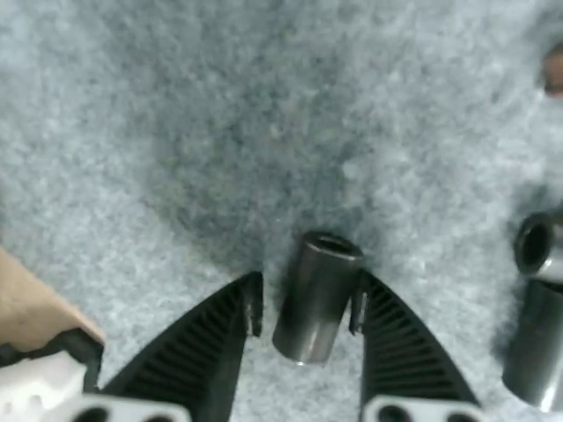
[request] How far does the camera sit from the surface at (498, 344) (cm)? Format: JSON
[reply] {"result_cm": 12.0}
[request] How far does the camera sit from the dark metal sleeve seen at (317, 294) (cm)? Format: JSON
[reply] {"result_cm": 10.8}
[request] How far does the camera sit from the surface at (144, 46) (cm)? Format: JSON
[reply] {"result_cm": 10.7}
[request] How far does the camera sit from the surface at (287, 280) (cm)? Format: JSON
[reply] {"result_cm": 12.1}
